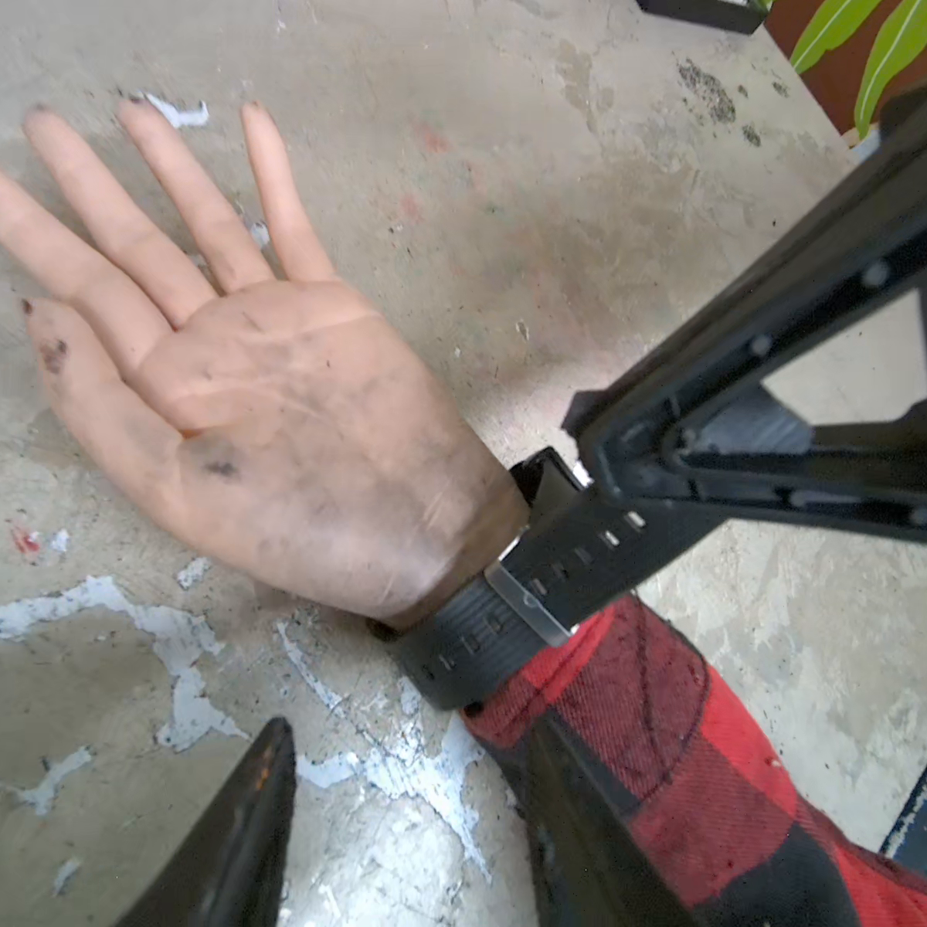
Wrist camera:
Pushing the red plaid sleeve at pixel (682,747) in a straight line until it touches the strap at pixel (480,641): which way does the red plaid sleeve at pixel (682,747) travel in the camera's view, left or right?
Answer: left
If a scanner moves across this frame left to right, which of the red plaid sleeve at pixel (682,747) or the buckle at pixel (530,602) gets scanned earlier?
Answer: the buckle
